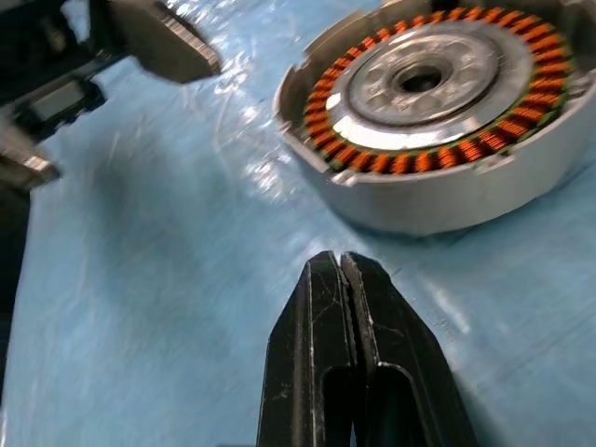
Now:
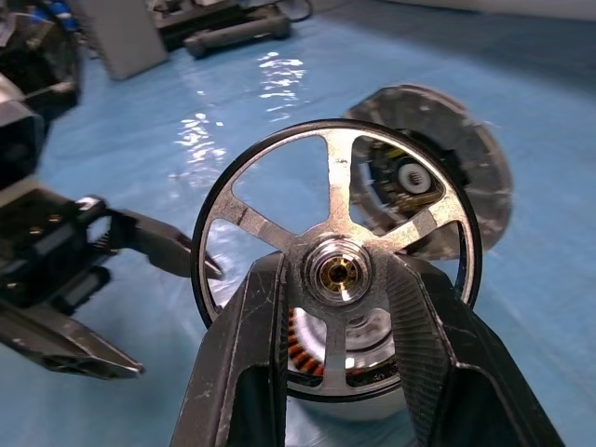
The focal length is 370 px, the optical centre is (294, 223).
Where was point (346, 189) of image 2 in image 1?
out of view
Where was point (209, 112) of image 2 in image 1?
out of view
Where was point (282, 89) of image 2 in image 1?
out of view
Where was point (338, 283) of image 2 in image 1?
moved
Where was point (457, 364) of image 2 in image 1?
on the gripper
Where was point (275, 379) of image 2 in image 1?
on the gripper
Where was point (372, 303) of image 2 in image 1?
on the gripper
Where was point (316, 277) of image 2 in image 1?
moved
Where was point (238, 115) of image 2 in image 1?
out of view
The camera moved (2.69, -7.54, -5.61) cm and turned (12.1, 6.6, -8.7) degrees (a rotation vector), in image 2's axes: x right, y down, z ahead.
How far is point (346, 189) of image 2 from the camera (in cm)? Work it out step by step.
In image 1: out of view, so can't triangulate
Depth by eye ≈ 9.8 cm
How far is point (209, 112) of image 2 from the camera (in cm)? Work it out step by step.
In image 1: out of view, so can't triangulate
Depth by eye ≈ 51.2 cm
